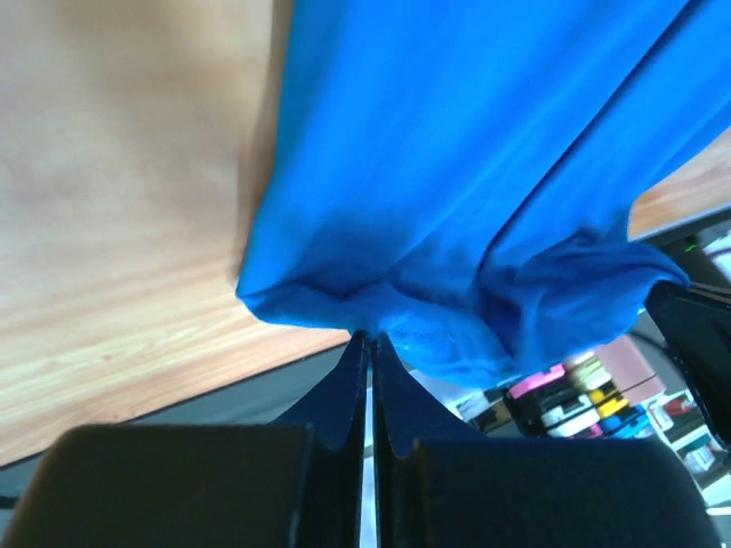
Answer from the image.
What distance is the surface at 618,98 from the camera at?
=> 157 millimetres
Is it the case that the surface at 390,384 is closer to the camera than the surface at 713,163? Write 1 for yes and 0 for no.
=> 1
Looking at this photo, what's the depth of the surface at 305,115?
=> 106 millimetres
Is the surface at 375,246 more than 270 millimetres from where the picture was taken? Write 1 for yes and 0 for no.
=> 0
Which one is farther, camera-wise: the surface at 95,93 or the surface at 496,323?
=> The surface at 496,323
